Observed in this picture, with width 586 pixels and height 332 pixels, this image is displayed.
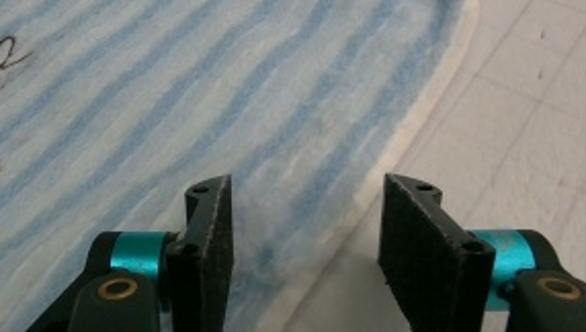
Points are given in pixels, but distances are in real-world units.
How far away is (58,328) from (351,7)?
5.57 inches

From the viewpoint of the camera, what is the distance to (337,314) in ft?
0.33

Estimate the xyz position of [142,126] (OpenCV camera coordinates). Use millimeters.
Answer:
(-46, -12, 133)

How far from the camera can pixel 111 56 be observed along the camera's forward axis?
0.15m

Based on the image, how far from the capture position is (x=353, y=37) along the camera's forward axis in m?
0.15

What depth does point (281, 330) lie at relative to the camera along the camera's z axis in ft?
0.33

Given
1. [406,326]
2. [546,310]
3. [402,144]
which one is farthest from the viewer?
[402,144]

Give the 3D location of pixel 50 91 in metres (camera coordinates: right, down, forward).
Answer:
(-0.080, -0.025, 0.142)

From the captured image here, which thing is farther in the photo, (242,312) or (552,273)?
(242,312)

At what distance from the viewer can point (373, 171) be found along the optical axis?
0.410 ft

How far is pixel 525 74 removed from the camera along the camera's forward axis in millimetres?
145

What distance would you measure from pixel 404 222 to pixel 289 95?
6.7 centimetres

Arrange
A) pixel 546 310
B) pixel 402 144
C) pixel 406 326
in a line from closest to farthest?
pixel 546 310 < pixel 406 326 < pixel 402 144

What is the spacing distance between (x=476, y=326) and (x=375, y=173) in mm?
60

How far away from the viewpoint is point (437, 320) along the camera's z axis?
0.238ft

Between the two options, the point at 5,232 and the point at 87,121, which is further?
the point at 87,121

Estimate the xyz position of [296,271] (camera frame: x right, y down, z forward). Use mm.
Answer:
(1, 26, 107)

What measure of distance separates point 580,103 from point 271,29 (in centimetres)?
9.9

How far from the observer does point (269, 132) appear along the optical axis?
13.2 centimetres

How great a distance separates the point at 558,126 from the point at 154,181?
0.12 meters

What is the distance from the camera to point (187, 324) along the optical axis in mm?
69

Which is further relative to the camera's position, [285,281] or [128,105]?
[128,105]

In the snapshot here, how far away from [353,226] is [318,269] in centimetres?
1.5
